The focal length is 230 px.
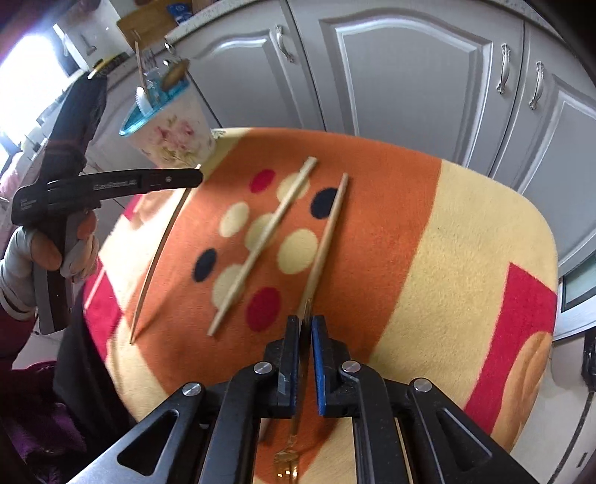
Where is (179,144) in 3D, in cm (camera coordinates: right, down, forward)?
(-15.7, -15.5, 23.9)

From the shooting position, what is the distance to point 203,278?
0.657 feet

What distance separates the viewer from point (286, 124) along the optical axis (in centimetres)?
59.6

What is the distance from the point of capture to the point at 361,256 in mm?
170

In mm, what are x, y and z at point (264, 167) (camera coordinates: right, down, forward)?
(-41, -111, 244)

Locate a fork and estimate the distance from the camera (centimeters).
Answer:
(289, 458), 11.9 centimeters

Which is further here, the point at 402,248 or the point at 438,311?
the point at 402,248

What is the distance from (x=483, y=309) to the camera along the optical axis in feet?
0.416

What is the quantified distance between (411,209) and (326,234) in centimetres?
7.8

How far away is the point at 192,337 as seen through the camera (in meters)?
0.177

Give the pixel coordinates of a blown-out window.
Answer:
[22,71]

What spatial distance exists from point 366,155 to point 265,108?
1.726 feet

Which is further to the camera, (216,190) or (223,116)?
(223,116)

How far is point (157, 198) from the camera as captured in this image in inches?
11.42

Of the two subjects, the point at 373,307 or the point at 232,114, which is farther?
the point at 232,114

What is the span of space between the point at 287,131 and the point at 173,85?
16.7 cm

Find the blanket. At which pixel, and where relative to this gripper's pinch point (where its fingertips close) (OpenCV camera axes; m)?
[466, 242], offset (0.133, -0.054, 0.021)

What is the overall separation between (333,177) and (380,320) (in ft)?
0.457

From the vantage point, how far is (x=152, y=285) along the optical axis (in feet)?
0.711

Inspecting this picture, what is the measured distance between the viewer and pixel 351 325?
15.1cm
